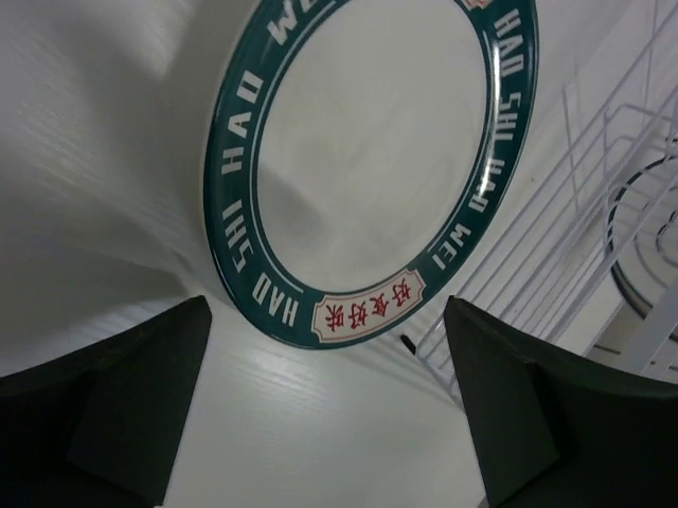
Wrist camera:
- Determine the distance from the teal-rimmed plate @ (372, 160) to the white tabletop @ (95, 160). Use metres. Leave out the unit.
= 0.103
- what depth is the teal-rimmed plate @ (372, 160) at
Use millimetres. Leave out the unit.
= 175
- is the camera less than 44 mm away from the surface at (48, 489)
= No.
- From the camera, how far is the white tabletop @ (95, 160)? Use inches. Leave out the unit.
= 4.4
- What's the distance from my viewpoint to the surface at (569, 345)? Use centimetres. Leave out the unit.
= 62.2
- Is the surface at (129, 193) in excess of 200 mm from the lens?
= No.
